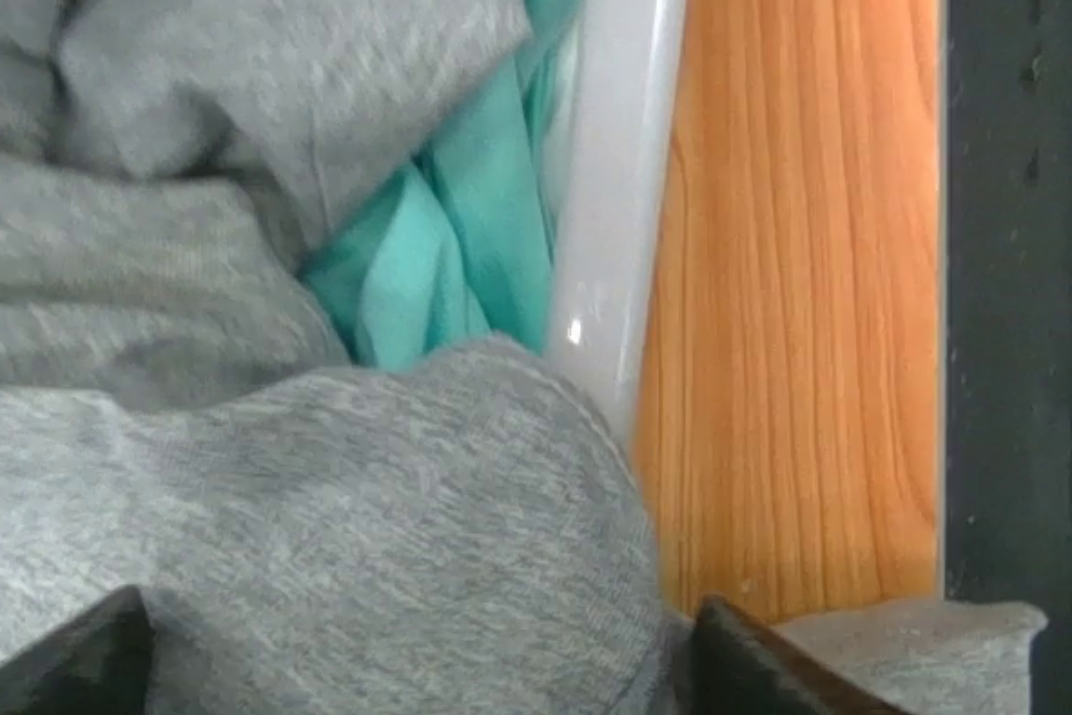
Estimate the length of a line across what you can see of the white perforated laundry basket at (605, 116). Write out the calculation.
Real size ≈ 1.3 cm
Endpoints: (570, 113), (670, 124)
Apparent size = √((670 − 570)² + (124 − 113)²) = 101 px
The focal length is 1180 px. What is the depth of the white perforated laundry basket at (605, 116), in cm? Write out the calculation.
Distance = focal length × real size ÷ apparent size = 1180 × 1.3 ÷ 101 = 15.2 cm
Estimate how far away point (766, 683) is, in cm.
11.6
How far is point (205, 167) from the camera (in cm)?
16.6
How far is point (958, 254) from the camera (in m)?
0.237
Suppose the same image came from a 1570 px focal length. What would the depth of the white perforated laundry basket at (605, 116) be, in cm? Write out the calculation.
Distance = focal length × real size ÷ apparent size = 1570 × 1.3 ÷ 101 = 20.2 cm
